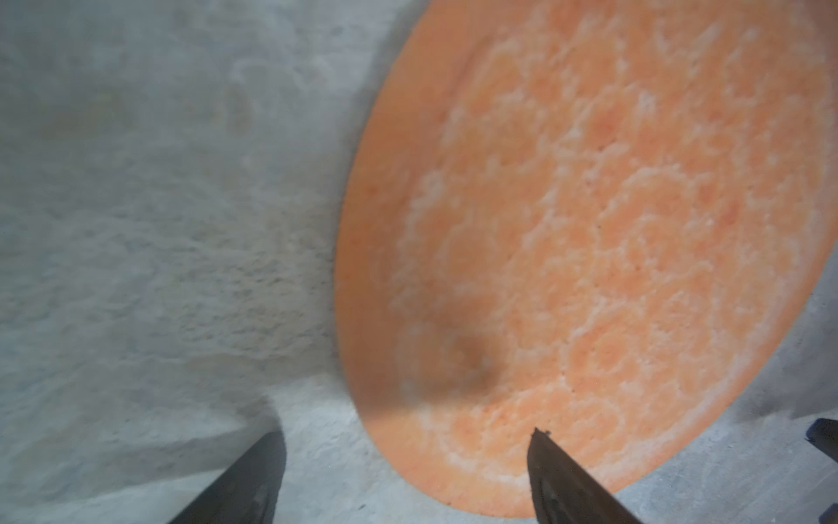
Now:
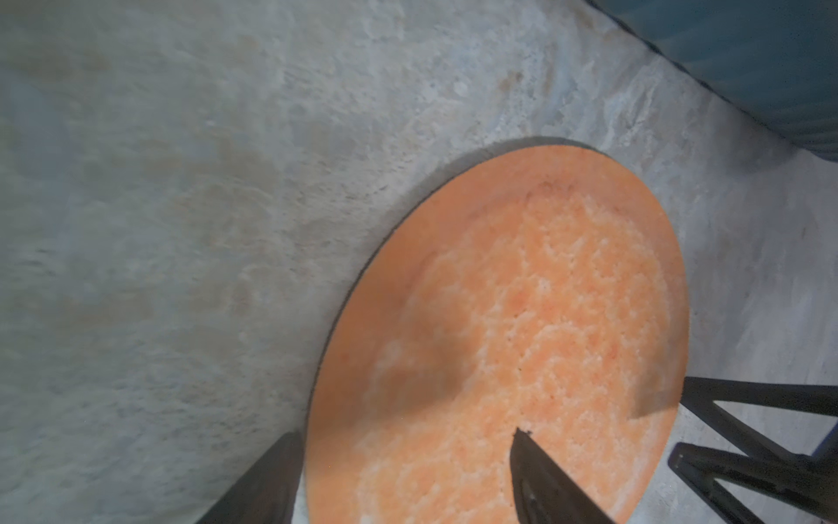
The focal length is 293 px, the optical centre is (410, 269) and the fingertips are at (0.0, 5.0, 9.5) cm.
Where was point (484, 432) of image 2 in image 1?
[546, 304]
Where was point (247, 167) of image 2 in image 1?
out of view
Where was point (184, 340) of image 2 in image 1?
[181, 161]
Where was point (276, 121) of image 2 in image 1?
out of view
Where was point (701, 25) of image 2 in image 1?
out of view
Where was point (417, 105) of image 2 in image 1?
out of view
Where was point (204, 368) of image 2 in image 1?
[210, 199]
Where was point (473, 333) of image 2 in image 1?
[540, 168]
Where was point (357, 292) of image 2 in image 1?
[380, 104]
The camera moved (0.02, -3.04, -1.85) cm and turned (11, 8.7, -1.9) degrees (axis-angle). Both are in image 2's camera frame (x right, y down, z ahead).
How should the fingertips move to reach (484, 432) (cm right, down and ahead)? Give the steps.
In image 1: (546, 304)
Lens distortion: small, but non-square pixels can throw off triangulation
Estimated depth ≈ 12.3 cm
Right of the camera ≈ 3.1 cm
Down from the camera ≈ 6.4 cm
From the fingertips = (right, down, depth) − fingertips = (3.1, 6.4, 12.3) − (0.0, 5.0, 9.5) = (3.1, 1.4, 2.8) cm
Between the fingers? no
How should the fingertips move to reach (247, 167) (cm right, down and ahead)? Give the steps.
In image 1: out of view, so can't triangulate
Estimated depth ≈ 8.0 cm
Right of the camera ≈ -4.4 cm
Down from the camera ≈ -2.6 cm
From the fingertips = (right, down, depth) − fingertips = (-4.4, -2.6, 8.0) − (0.0, 5.0, 9.5) = (-4.4, -7.6, -1.5) cm
Between the fingers? no
